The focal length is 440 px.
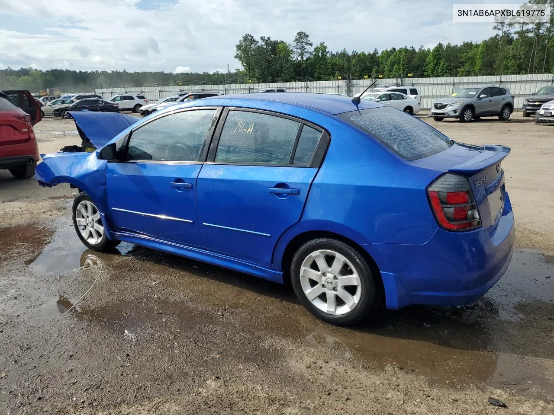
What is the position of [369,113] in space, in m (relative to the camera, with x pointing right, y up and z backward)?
(0.76, 0.76, -3.57)

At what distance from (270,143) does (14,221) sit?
472cm

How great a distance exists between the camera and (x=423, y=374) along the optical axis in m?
2.68

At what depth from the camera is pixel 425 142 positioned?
3.47 metres

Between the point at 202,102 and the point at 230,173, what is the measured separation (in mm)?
856

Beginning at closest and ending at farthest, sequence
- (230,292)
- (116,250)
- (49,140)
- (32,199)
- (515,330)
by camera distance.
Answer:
(515,330)
(230,292)
(116,250)
(32,199)
(49,140)

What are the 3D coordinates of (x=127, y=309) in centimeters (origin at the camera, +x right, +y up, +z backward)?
(-123, -84, -361)

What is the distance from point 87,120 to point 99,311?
3259mm

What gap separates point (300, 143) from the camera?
327cm

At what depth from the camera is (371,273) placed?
297 cm

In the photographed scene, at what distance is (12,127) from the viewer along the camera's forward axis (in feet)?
26.1

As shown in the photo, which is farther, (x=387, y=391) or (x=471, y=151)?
(x=471, y=151)

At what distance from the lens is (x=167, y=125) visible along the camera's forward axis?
161 inches

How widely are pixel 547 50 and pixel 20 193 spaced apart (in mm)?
78066

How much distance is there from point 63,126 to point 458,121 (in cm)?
2169

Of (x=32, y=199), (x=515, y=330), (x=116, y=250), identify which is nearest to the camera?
(x=515, y=330)

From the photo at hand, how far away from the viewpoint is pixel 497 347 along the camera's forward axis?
115 inches

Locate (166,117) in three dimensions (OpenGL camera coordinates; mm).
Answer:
(-1031, 841, -4105)

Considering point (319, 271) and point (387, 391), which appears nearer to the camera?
point (387, 391)

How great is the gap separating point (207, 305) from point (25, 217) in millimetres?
4211

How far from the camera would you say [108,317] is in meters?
3.49

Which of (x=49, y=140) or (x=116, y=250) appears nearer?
(x=116, y=250)

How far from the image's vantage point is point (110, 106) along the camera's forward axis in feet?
104
